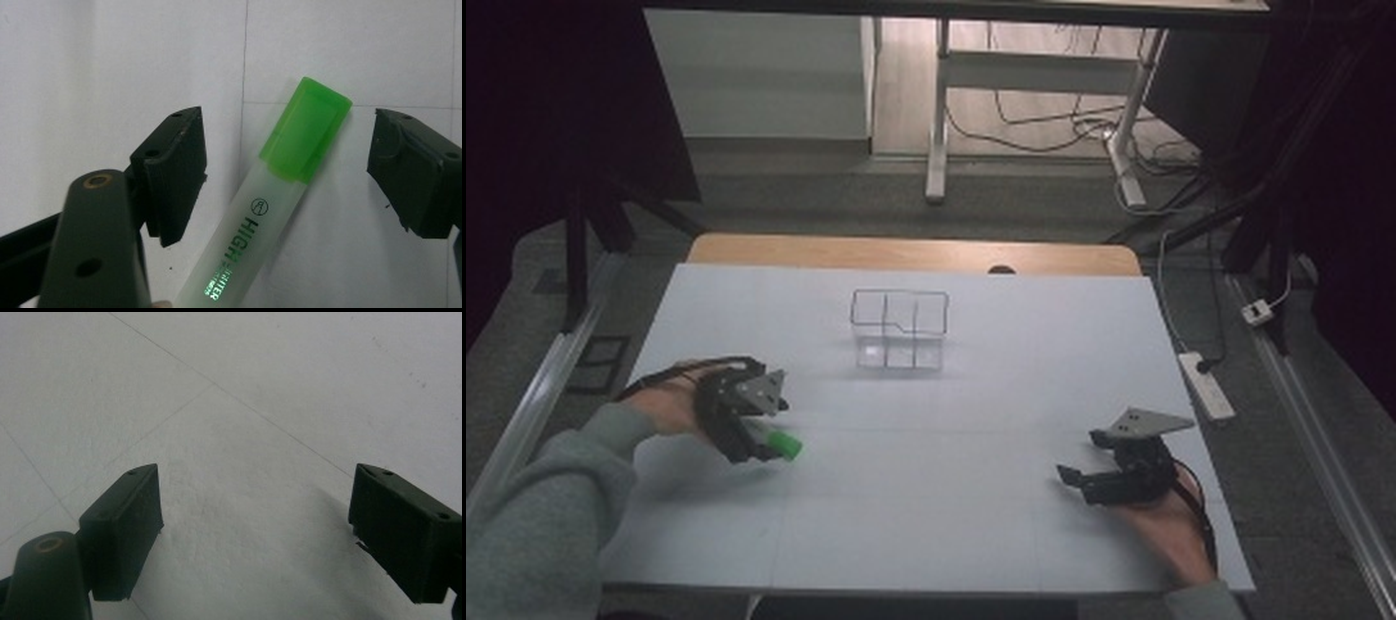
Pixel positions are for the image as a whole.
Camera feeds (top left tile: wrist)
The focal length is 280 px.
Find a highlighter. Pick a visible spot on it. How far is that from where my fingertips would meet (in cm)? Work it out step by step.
Where the fingertips would meet: pixel (282, 141), depth: about 10.8 cm
Highlighter: pixel (270, 198), depth: about 11.6 cm
Ahead = object depth - fingertip depth = 11.6 - 10.8 = 0.8 cm
Right of the fingertips: about -0.4 cm
Down from the fingertips: about 2.3 cm
Distance = sqrt(ahead^2 + right^2 + down^2) = sqrt(0.8^2 + (-0.4)^2 + 2.3^2) = 2.5 cm
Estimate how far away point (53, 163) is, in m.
0.141
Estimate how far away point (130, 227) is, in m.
0.062
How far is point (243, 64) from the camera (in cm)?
13.3
